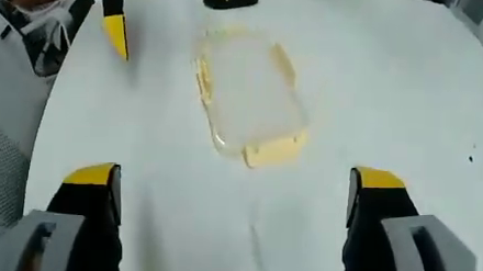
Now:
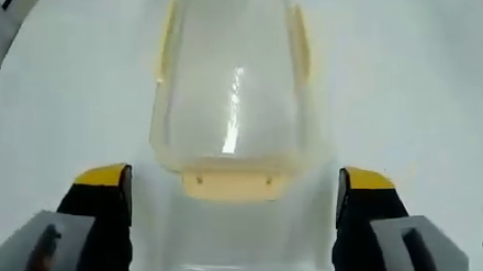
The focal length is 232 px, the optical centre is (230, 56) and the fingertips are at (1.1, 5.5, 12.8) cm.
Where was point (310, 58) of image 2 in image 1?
[293, 74]
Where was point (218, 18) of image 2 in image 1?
[228, 62]
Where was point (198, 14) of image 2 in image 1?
[213, 62]
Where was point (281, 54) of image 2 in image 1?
[275, 75]
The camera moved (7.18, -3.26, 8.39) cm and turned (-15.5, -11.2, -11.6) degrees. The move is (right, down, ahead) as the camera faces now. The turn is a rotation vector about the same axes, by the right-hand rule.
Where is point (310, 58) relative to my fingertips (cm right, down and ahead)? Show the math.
Match in image 1: (293, 74)
Lens distortion: small
With the camera's turn undone = (293, 74) rotated by (15.5, 11.2, 11.6) degrees = (347, 28)
Shift in x = 347 - 310 = 37 px
Pixels from centre = 347 - 230 = 117 px
Depth = (focal length · move right - pixels from centre · move ahead) / shift = (232 · 7.18 - 117 · 8.39) / 37 = (1665.76 - 981.63) / 37 = 684.13 / 37 = 18.5 cm
Right of the camera ≈ 6.7 cm
Down from the camera ≈ 0.2 cm
Offset = (right, down, depth) - fingertips = (6.7, 0.2, 18.5) - (1.1, 5.5, 12.8) = (5.6, -5.3, 5.7) cm
Between the fingers? no
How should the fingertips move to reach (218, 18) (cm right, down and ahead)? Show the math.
Match in image 1: (228, 62)
Lens distortion: small
With the camera's turn undone = (228, 62) rotated by (15.5, 11.2, 11.6) degrees = (280, 2)
Shift in x = 280 - 218 = 62 px
Pixels from centre = 280 - 230 = 50 px
Depth = (focal length · move right - pixels from centre · move ahead) / shift = (232 · 7.18 - 50 · 8.39) / 62 = (1665.76 - 419.5) / 62 = 1246.26 / 62 = 20.1 cm
Right of the camera = (x - centre x) · depth / focal length = (218 - 230) · 20.1 / 232 = -1.0 cm
Down from the camera = (y - centre y) · depth / focal length = (18 - 56) · 20.1 / 232 = -3.3 cm
Offset = (right, down, depth) - fingertips = (-1.0, -3.3, 20.1) - (1.1, 5.5, 12.8) = (-2.1, -8.8, 7.3) cm
Between the fingers? no
